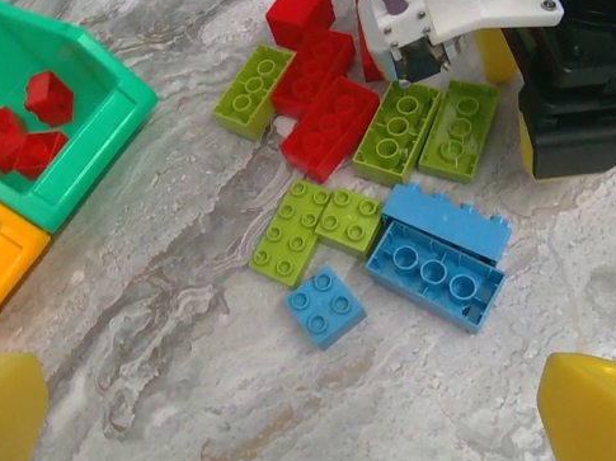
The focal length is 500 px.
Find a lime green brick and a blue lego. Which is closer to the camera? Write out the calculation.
Lime green brick: at (461, 127), depth ≈ 29.7 cm
Blue lego: at (459, 226), depth ≈ 25.4 cm
Comparison: 25.4 < 29.7
Answer: blue lego
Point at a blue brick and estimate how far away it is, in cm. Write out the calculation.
Location: (323, 305)
Opposite edges: (305, 283), (344, 332)
Size in pixels = √((344 - 305)² + (332 - 283)²) = 63 px
Actual size ≈ 3.4 cm
Depth = focal length · actual size / size in pixels = 500 · 3.4 / 63 = 27.0 cm
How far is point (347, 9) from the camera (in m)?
0.380
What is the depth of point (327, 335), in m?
0.261
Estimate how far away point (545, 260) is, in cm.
26.5
